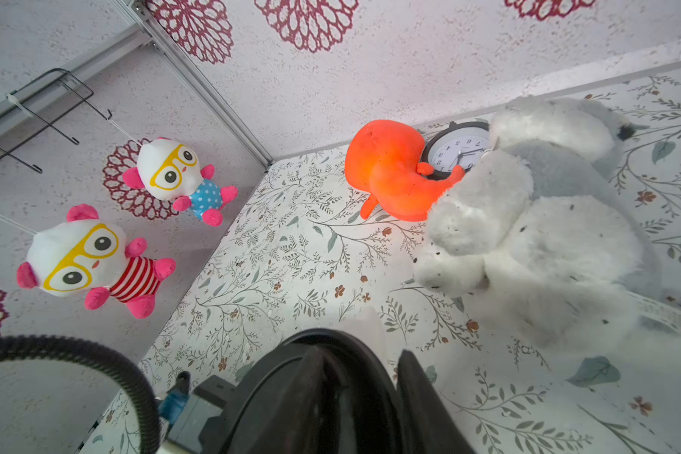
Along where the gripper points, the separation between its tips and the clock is 32.0 cm.
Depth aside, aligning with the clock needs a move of 14.3 cm to the right and 1.8 cm up.
